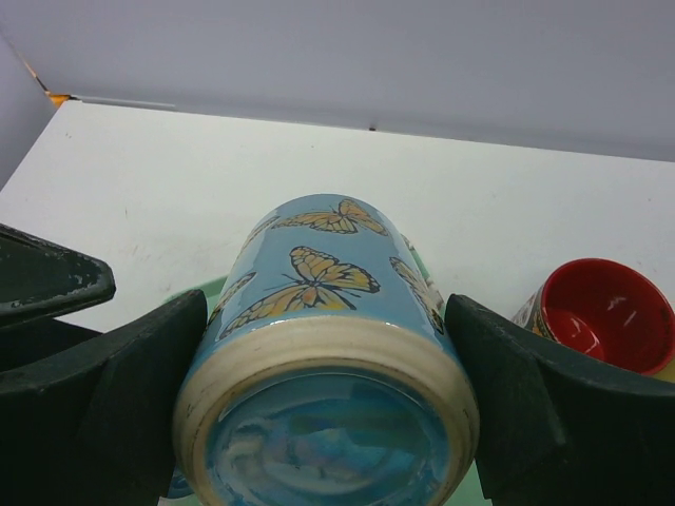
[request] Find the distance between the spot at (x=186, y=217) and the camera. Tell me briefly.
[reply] The distance from the camera to the spot at (x=186, y=217) is 0.53 metres.
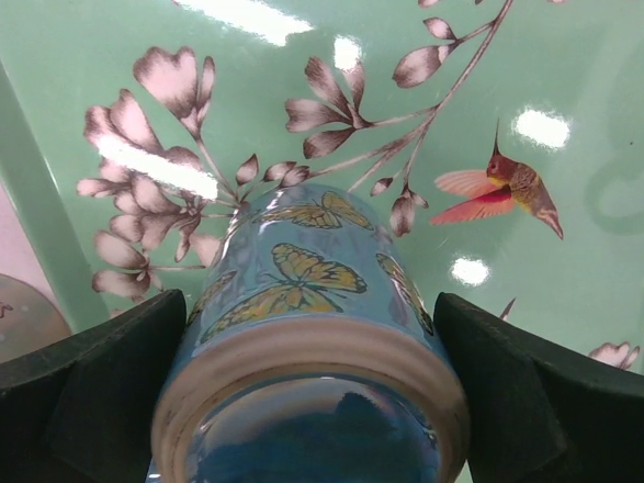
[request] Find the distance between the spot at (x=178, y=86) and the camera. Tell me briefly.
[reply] The distance from the camera to the spot at (x=178, y=86) is 0.18 metres.
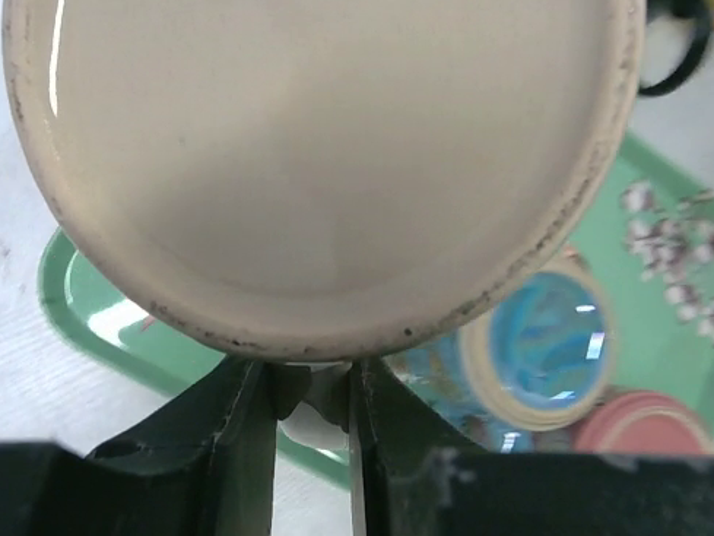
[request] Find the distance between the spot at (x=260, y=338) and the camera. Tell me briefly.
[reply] The distance from the camera to the spot at (x=260, y=338) is 0.10 metres.
